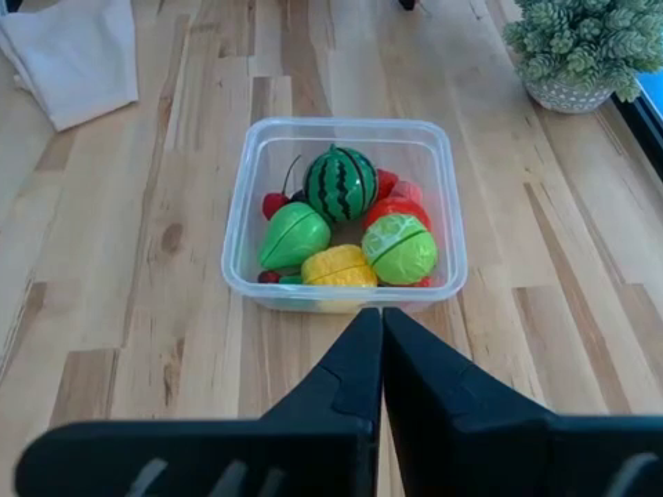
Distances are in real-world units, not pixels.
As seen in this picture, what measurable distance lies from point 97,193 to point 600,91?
0.500 m

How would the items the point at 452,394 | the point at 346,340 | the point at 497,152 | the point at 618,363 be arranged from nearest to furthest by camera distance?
1. the point at 452,394
2. the point at 346,340
3. the point at 618,363
4. the point at 497,152

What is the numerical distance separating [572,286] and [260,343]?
0.260 meters

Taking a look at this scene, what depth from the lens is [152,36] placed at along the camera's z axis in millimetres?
569

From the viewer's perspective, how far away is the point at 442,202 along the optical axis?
360mm

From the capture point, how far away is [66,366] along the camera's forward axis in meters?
0.336

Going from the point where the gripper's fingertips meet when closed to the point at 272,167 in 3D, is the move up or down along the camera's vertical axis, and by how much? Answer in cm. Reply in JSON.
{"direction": "up", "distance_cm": 9.0}

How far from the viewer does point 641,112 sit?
1.528 ft

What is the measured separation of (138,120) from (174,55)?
117mm

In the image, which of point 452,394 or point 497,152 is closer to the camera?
point 452,394

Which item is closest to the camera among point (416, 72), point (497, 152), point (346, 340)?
point (346, 340)

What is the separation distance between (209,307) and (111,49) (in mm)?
372

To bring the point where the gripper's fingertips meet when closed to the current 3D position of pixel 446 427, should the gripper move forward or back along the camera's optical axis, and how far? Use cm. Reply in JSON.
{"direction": "back", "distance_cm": 5.0}

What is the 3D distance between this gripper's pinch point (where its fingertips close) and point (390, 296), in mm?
199

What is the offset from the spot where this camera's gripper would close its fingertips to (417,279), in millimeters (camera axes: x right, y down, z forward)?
(53, 5, 228)

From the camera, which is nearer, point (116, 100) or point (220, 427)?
point (220, 427)

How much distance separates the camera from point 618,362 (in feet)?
1.096

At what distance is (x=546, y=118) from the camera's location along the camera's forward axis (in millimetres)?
484

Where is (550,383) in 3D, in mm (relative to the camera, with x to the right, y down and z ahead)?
(162, 100, 326)

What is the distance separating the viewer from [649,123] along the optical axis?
45.7 centimetres

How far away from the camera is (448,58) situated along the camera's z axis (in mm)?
543

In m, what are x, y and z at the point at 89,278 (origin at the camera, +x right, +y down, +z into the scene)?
(-0.203, 0.025, 0.378)

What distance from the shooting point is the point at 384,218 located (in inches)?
13.59

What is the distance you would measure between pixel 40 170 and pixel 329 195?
29.8cm

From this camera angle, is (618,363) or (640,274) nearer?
(618,363)

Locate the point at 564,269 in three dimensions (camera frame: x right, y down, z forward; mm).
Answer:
(199, 18, 378)

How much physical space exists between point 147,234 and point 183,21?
340 mm
